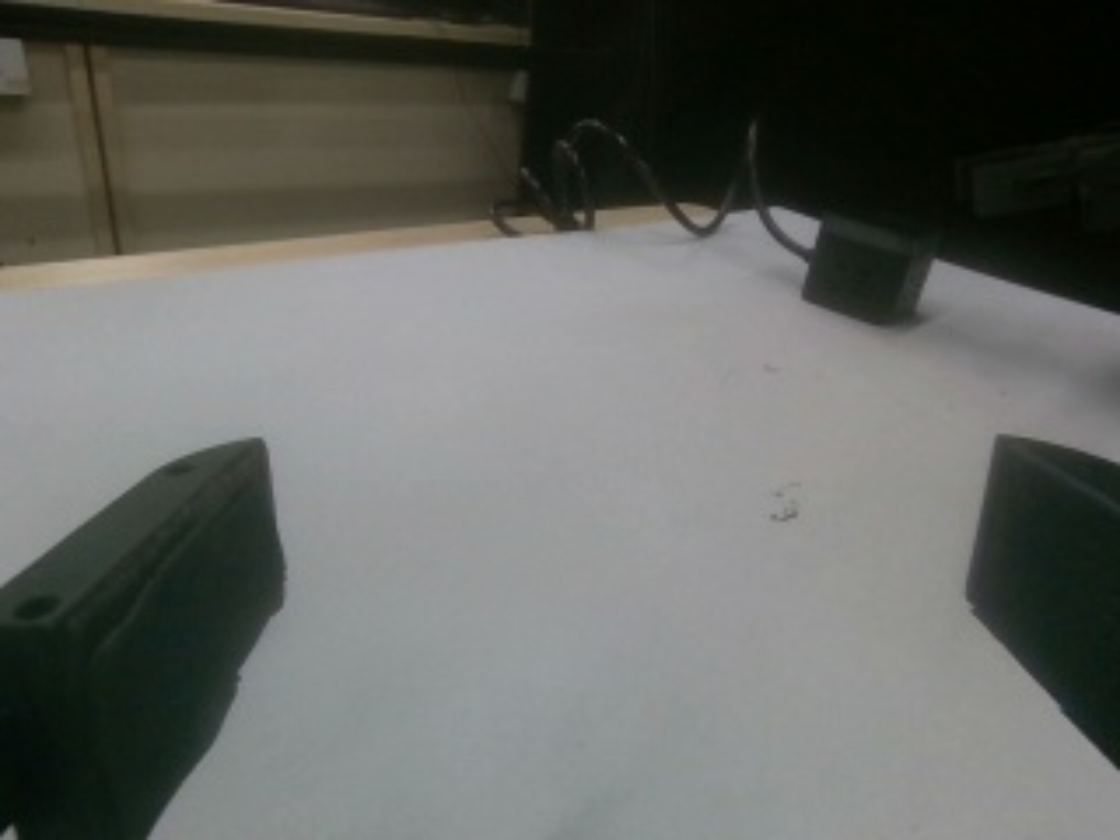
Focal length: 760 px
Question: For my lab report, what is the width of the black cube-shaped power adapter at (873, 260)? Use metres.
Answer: around 0.064 m

